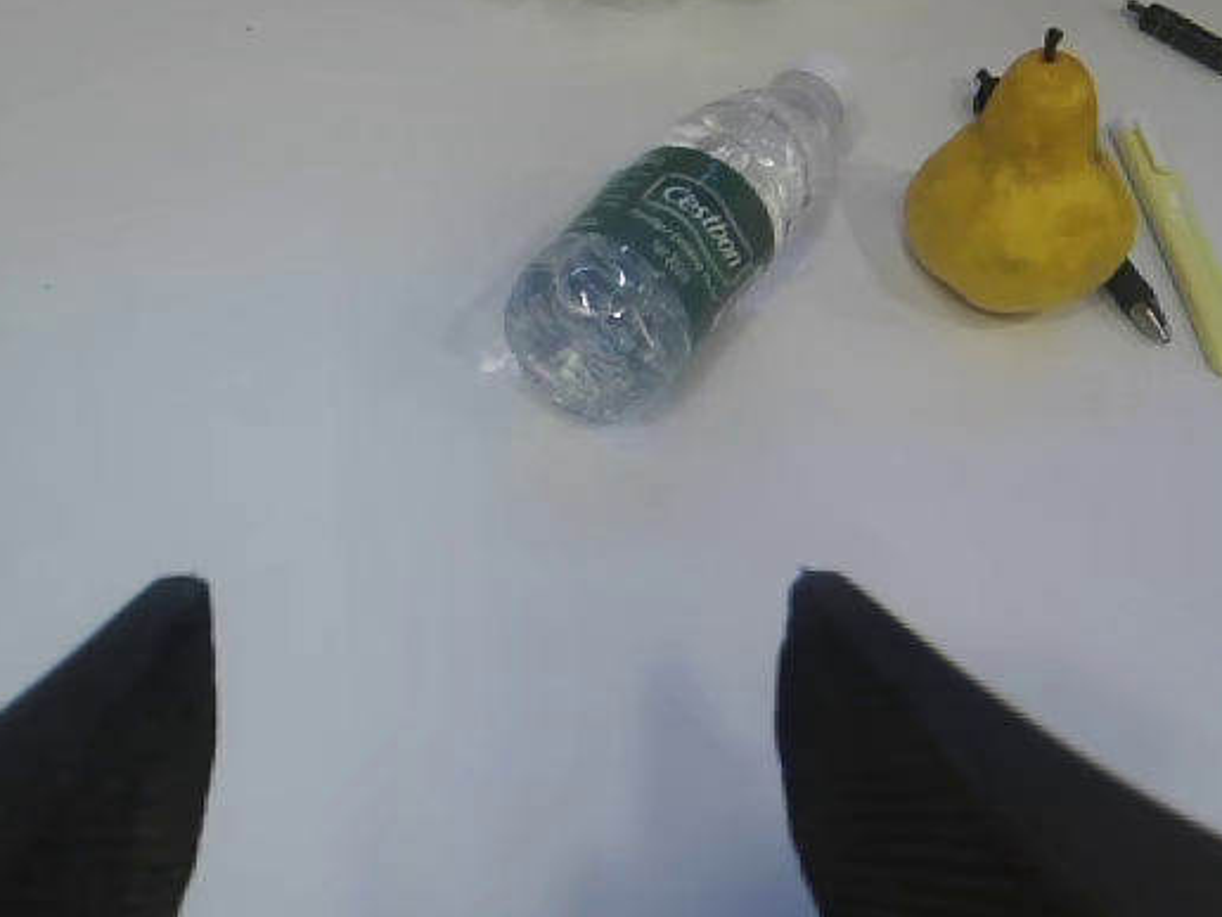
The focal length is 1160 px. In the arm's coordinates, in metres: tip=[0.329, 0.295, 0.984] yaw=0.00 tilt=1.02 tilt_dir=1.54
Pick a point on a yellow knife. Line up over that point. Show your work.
Yellow knife: at (1161, 188)
Spot straight below the gripper: below the picture
Offset right in the picture ~ 0.270 m
Offset up in the picture ~ 0.280 m
Picture right, in the arm's axes = (cos(yaw), sin(yaw)) = (cos(0.00), sin(0.00)) = (1.000, 0.000)
Picture up, in the arm's axes = (-sin(yaw), cos(yaw)) = (0.000, 1.000)
Move = offset right * picture right + offset up * picture up = 0.270 * (1.000, 0.000) + 0.280 * (0.000, 1.000) = (0.270, 0.280) m
Goal = tip + move = (0.329, 0.295) + (0.270, 0.280) = (0.599, 0.575) m
Distance to move = sqrt(0.270**2 + 0.280**2) = 0.389 m
Already lined up (within 0.02 m)? 0.389 >= 0.02, so no
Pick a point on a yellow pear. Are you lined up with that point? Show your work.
Yellow pear: at (1019, 209)
Spot straight below the gripper: below the picture
Offset right in the picture ~ 0.183 m
Offset up in the picture ~ 0.227 m
Picture right, in the arm's axes = (cos(yaw), sin(yaw)) = (cos(0.00), sin(0.00)) = (1.000, 0.000)
Picture up, in the arm's axes = (-sin(yaw), cos(yaw)) = (0.000, 1.000)
Move = offset right * picture right + offset up * picture up = 0.183 * (1.000, 0.000) + 0.227 * (0.000, 1.000) = (0.183, 0.227) m
Goal = tip + move = (0.329, 0.295) + (0.183, 0.227) = (0.512, 0.522) m
Distance to move = sqrt(0.183**2 + 0.227**2) = 0.292 m
Lined up (within 0.02 m)? 0.292 >= 0.02, so no
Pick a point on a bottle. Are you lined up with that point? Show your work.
Bottle: at (612, 311)
Spot straight below the gripper: below the picture
Offset right in the picture ~ 0.047 m
Offset up in the picture ~ 0.183 m
Picture right, in the arm's axes = (cos(yaw), sin(yaw)) = (cos(0.00), sin(0.00)) = (1.000, 0.000)
Picture up, in the arm's axes = (-sin(yaw), cos(yaw)) = (0.000, 1.000)
Move = offset right * picture right + offset up * picture up = 0.047 * (1.000, 0.000) + 0.183 * (0.000, 1.000) = (0.047, 0.183) m
Goal = tip + move = (0.329, 0.295) + (0.047, 0.183) = (0.376, 0.478) m
Distance to move = sqrt(0.047**2 + 0.183**2) = 0.189 m
Lined up (within 0.02 m)? 0.189 >= 0.02, so no
